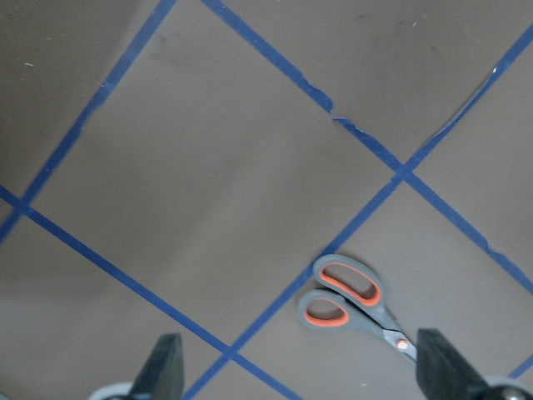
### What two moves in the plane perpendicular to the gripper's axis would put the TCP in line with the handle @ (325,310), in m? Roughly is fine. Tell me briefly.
Shift 0.04 m right and 0.07 m down.

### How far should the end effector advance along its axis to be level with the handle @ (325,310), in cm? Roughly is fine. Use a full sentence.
The approach-axis offset between the TCP and the handle @ (325,310) is 20 cm.

